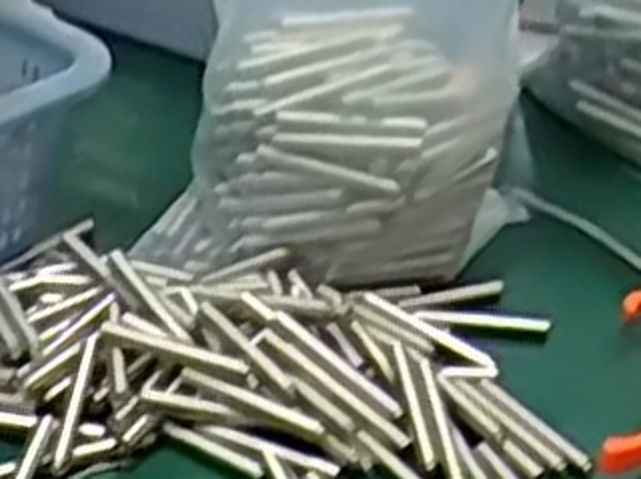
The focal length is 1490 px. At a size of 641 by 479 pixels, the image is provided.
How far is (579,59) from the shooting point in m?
0.73

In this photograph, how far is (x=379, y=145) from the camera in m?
0.58

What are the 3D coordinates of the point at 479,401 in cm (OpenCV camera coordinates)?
(6.0, 6.1, 56.0)

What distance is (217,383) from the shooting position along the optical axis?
541mm

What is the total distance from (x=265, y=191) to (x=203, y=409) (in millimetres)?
105

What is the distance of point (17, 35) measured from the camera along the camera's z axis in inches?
24.76

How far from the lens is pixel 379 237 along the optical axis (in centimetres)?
60.1

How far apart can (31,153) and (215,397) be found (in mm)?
139

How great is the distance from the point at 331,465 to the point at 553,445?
0.09 metres

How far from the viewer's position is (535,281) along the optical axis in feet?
2.37

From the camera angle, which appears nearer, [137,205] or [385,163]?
[385,163]

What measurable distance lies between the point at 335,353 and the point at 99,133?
1.163 feet

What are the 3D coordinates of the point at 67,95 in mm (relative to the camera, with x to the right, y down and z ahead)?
(-100, -57, 584)

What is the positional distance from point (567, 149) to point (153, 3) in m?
0.24

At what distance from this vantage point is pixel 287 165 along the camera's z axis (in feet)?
1.95

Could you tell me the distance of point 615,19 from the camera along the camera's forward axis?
0.71 m

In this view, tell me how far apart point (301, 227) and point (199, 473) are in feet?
0.40

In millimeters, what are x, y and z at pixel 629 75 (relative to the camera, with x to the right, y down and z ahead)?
(148, -79, 720)

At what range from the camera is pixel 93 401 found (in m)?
0.54

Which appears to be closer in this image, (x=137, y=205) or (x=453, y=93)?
(x=453, y=93)
